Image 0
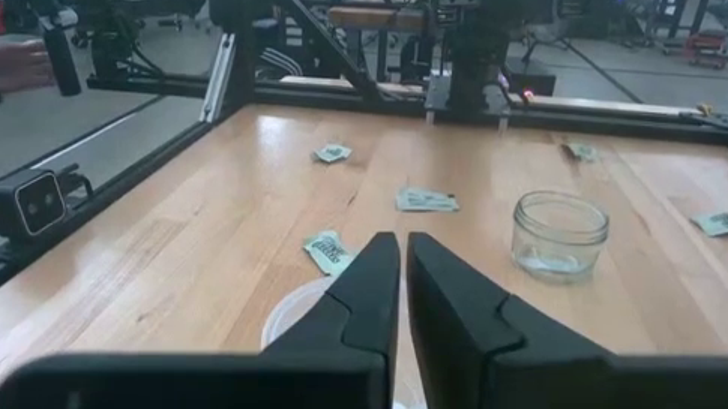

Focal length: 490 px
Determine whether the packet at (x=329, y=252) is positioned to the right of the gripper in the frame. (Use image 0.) Nope
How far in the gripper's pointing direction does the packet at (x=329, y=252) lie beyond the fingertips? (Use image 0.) 26.6 cm
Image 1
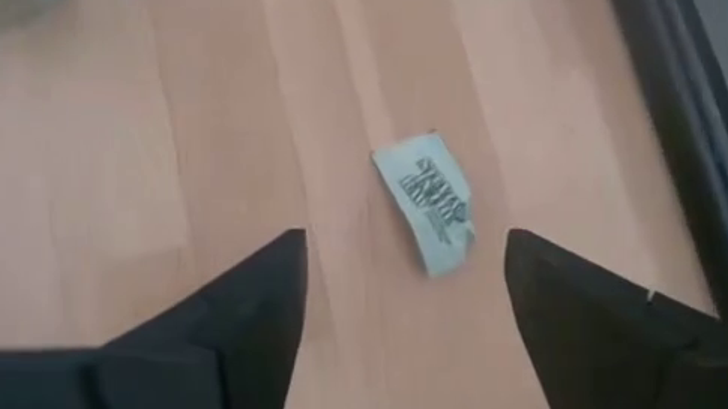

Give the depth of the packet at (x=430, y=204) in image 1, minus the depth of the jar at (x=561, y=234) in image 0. -15.9 cm
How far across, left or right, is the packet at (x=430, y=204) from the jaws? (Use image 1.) Right 2.2 cm
